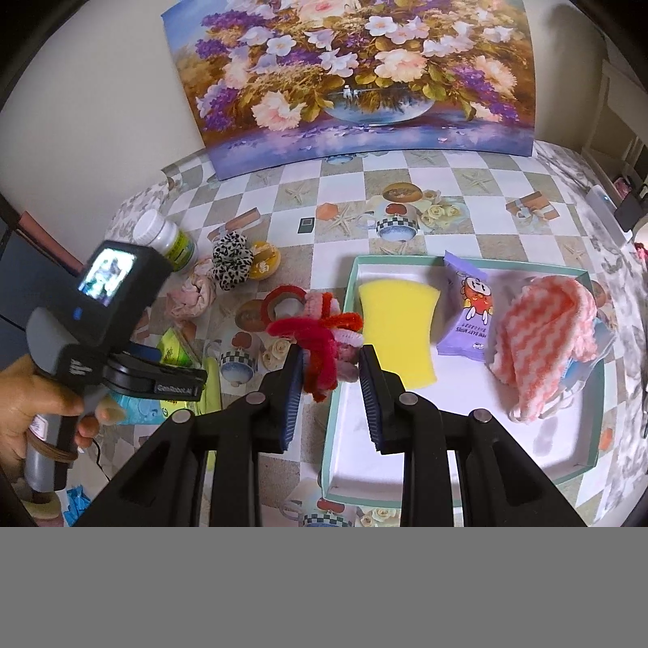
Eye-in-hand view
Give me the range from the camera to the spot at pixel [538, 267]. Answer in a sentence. The image puts the spot at pixel [538, 267] at a depth of 19.7 centimetres.
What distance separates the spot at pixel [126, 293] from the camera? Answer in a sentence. The distance from the camera to the spot at pixel [126, 293] is 11.4 centimetres.
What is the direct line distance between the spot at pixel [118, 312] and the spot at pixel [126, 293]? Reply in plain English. Straight-line distance, the spot at pixel [118, 312] to the spot at pixel [126, 293]: 1.3 centimetres.
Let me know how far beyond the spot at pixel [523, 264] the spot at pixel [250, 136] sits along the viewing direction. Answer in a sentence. How much farther the spot at pixel [250, 136] is than the spot at pixel [523, 264] from the camera: 15.2 centimetres.
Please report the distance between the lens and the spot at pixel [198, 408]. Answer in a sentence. In this image, the depth of the spot at pixel [198, 408] is roughly 22.2 centimetres.
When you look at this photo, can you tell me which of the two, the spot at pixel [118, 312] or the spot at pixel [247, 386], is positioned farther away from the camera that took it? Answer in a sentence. Comparing the spot at pixel [118, 312] with the spot at pixel [247, 386], the object at greater depth is the spot at pixel [247, 386].
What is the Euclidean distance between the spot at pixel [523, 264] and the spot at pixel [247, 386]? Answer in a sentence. Measured point to point, the spot at pixel [523, 264] and the spot at pixel [247, 386] are 32.0 centimetres apart.
